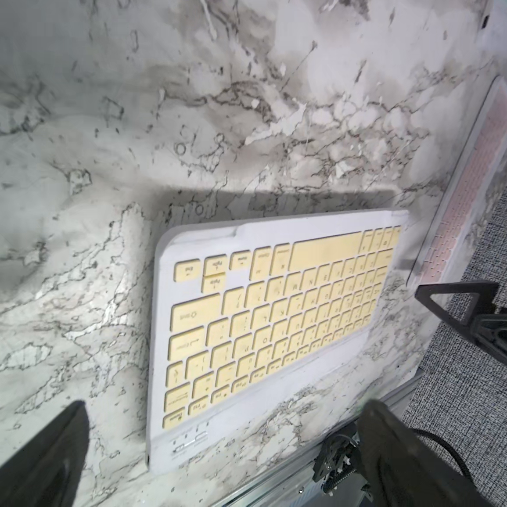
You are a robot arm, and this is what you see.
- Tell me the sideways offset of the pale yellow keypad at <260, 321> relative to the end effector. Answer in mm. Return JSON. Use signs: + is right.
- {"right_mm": 27}
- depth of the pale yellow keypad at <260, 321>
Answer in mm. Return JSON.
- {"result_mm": 190}
